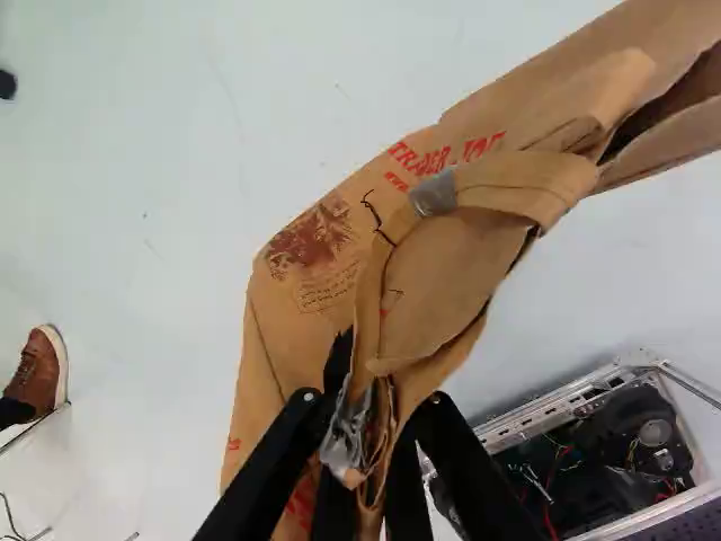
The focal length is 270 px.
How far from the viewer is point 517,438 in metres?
0.530

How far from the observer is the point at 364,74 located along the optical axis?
1.590ft

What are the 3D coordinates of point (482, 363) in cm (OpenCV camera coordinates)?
(23.9, 17.8, 57.1)

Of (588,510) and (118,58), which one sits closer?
(588,510)

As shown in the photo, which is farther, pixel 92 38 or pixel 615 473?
pixel 92 38

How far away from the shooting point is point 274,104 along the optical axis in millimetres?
518

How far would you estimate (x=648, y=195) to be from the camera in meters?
0.454

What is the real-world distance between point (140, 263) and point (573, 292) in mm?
947

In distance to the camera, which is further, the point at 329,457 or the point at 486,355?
the point at 486,355

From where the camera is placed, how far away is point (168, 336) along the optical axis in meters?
0.663

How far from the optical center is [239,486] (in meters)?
0.087

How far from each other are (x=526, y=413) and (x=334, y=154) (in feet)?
2.089

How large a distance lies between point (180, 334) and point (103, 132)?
18.99 inches

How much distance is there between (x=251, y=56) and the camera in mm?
506

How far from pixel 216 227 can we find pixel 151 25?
415mm

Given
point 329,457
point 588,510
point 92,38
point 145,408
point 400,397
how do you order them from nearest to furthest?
point 329,457 → point 400,397 → point 588,510 → point 92,38 → point 145,408

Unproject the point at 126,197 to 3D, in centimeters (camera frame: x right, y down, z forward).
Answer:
(-55.3, -18.6, 60.5)

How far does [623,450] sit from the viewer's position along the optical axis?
441 mm

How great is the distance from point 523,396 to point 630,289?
0.969ft

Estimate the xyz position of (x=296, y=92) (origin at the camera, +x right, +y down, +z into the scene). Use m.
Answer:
(-0.138, -0.352, 0.508)

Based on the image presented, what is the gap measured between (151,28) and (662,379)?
1187 millimetres

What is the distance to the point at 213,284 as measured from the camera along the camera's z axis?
0.615 m

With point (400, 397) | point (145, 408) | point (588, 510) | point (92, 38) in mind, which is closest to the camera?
point (400, 397)
